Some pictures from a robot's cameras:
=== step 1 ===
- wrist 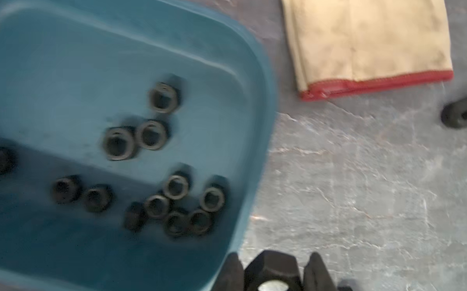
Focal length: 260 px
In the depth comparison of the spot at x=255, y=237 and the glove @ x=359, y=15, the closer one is the glove @ x=359, y=15.
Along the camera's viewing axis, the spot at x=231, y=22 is 14.9 centimetres out.
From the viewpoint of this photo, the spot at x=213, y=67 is 20.8 centimetres away.
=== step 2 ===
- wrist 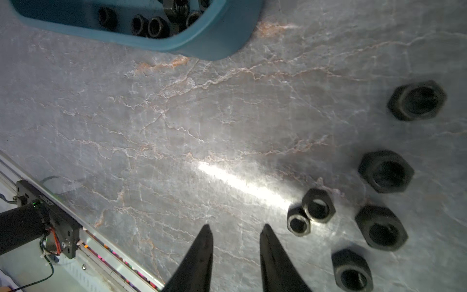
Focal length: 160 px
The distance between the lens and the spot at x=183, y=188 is 18.1 centimetres.
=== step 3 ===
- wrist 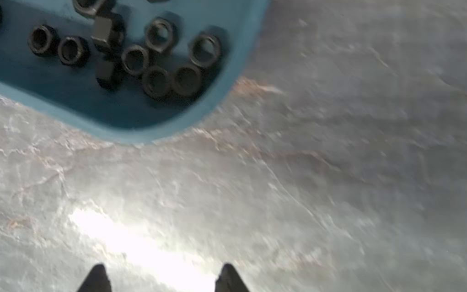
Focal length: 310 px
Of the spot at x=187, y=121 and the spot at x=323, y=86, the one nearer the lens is the spot at x=187, y=121.
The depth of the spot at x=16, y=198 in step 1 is 22.3 centimetres.
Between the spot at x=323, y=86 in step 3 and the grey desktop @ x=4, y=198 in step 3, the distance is 21.7 centimetres.
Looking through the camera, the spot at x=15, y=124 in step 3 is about 18.6 centimetres away.
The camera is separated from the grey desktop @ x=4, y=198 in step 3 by 19.0 centimetres.
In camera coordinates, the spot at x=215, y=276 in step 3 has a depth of 18.6 centimetres.
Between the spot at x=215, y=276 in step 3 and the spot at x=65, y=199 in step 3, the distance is 10.4 centimetres.
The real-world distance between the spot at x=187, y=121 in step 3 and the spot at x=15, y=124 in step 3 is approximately 15.1 centimetres.
